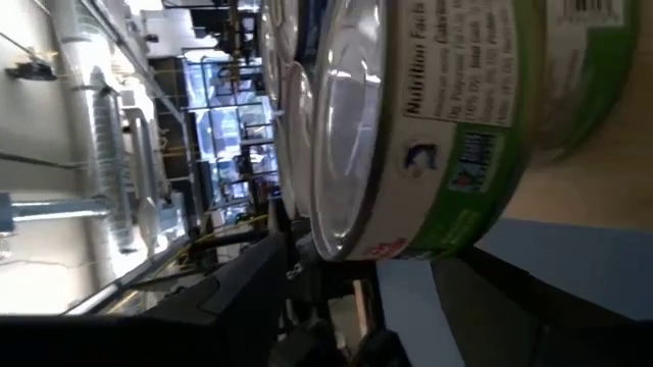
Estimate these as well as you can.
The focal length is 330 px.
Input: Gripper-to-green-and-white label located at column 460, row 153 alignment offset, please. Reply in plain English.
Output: Roughly 1.7cm right and 3.7cm up.
